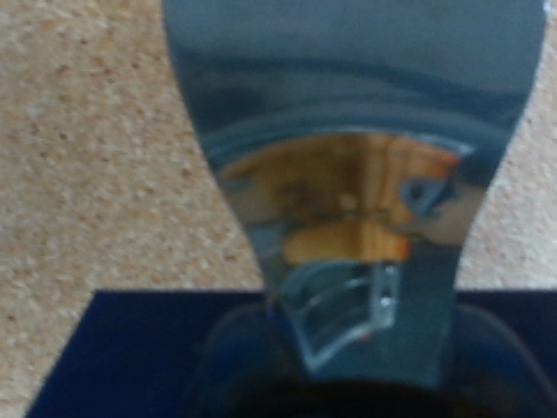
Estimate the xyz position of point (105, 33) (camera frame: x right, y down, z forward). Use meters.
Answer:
(-0.038, -0.038, 0.157)

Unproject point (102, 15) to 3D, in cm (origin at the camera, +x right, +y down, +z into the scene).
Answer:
(-3.8, -4.2, 15.7)

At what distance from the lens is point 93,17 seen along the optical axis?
0.156m

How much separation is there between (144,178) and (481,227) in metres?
0.081

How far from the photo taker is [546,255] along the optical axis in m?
0.173

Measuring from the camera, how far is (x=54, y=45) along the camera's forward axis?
15.6 centimetres

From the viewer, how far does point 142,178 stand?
0.526 ft

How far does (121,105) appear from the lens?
0.159 meters

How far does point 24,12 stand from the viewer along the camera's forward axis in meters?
0.155

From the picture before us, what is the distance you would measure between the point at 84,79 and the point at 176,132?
0.023 m

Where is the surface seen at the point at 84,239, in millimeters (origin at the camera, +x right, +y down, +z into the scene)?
(-44, 7, 160)

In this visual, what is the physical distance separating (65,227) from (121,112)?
2.9 centimetres

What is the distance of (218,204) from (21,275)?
0.047m

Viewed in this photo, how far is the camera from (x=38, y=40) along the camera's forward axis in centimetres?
15.5

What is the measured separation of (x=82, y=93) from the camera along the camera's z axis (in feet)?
0.517

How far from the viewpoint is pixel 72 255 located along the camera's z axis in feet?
0.524

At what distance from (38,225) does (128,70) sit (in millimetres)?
40

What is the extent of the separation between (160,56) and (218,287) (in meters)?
0.054
